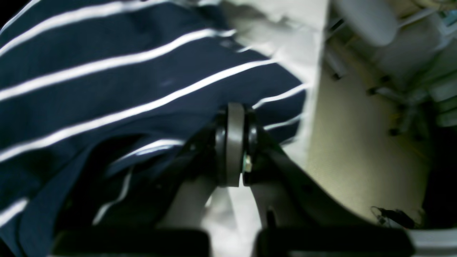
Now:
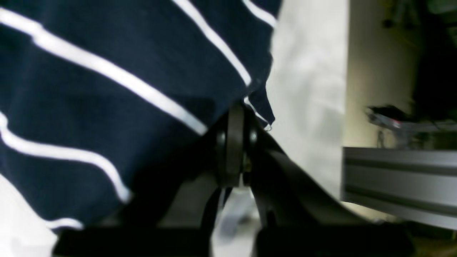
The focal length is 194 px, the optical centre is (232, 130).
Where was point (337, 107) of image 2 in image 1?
hidden
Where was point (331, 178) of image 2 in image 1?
hidden
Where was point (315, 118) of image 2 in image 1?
hidden
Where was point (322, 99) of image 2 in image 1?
hidden
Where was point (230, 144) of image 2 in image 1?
moved
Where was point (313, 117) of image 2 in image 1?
hidden
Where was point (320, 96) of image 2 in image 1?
hidden
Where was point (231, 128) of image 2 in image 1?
moved
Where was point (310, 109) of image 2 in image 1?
hidden
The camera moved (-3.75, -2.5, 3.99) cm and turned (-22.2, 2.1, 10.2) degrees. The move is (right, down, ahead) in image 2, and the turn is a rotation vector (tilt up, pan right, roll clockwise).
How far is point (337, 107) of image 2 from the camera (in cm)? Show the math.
Same point in image 1: hidden, so can't triangulate
Depth: about 16.6 cm
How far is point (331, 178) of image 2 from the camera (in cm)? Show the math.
Same point in image 1: hidden, so can't triangulate
Depth: about 16.4 cm
